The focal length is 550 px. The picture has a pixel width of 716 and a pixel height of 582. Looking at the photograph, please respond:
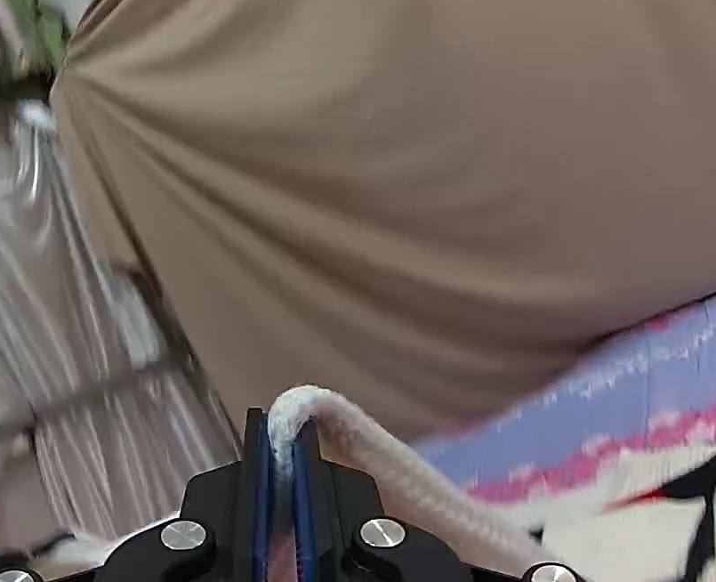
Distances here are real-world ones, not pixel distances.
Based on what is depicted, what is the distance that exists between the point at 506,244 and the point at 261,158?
43.5 cm

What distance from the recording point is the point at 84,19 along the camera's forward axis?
102.9cm

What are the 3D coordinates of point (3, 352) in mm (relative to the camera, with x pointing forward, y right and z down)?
(927, -700, 126)

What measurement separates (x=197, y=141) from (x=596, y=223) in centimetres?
71.5

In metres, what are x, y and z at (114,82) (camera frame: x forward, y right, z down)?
(1.031, -0.507, -0.450)

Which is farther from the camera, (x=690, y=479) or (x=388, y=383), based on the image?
(x=388, y=383)

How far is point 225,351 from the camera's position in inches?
45.20

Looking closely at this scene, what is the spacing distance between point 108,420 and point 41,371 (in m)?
0.17

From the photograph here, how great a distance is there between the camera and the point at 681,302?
687 mm

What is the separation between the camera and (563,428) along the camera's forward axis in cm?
64.7

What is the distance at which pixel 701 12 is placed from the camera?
52.6cm

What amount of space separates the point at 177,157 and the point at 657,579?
3.388ft

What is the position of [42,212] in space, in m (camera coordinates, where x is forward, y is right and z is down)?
(1.123, -0.729, -0.187)

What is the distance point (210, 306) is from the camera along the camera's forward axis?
1.13m

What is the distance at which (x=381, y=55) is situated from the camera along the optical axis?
0.74 m

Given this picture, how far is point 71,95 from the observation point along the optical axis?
1126mm

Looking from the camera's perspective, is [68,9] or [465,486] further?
[68,9]

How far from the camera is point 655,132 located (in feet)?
2.01

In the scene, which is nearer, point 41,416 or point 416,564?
point 416,564

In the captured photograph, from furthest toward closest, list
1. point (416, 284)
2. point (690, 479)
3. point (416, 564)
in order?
point (416, 284) > point (690, 479) > point (416, 564)

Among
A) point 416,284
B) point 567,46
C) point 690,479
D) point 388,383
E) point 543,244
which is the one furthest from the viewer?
point 388,383

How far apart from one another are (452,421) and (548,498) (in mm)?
462

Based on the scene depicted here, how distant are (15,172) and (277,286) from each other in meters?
0.72
